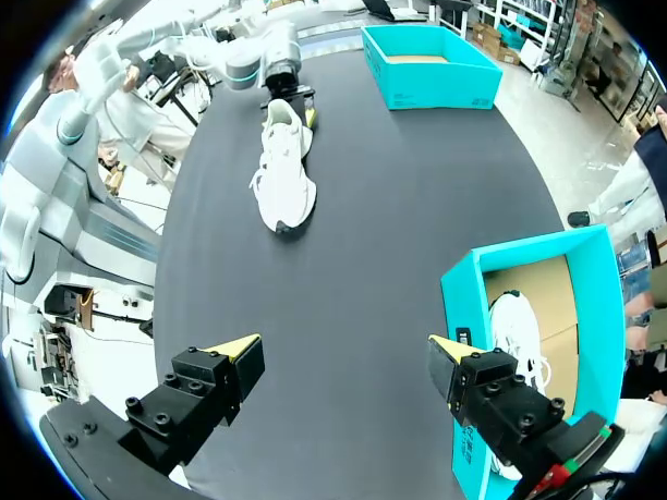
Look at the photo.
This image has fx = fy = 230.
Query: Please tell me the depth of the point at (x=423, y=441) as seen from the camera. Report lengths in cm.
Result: Roughly 25.2 cm.
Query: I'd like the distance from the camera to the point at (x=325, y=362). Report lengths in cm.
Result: It's about 33.3 cm away.
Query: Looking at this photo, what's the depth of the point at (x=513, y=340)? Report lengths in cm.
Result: Roughly 21.3 cm.
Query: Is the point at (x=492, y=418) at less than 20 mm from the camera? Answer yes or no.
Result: No.
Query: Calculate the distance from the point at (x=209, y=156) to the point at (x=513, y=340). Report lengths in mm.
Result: Straight line: 805 mm.
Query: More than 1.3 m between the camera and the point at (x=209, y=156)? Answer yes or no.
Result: No.
